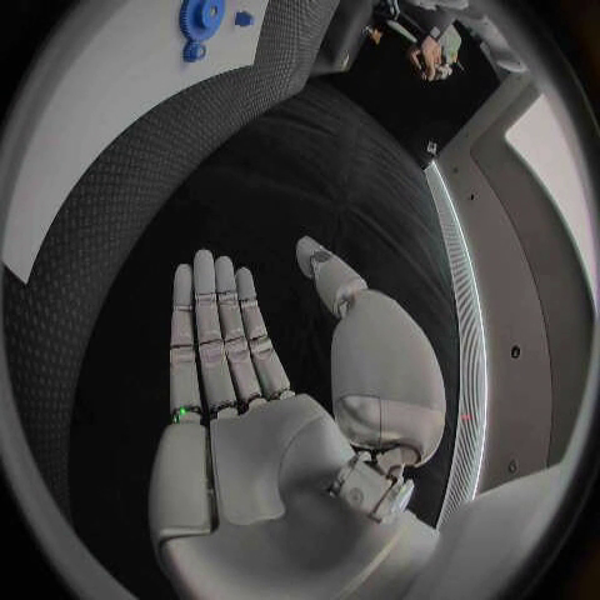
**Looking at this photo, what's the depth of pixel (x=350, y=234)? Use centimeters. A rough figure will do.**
75 cm or so.

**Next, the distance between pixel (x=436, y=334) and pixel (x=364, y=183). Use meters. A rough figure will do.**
Looks like 0.89 m.

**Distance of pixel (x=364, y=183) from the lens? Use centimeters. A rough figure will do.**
Its depth is about 95 cm.

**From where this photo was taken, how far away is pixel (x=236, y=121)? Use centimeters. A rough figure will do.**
Its depth is about 26 cm.

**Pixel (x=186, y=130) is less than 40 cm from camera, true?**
yes

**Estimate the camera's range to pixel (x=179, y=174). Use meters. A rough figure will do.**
Around 0.20 m.

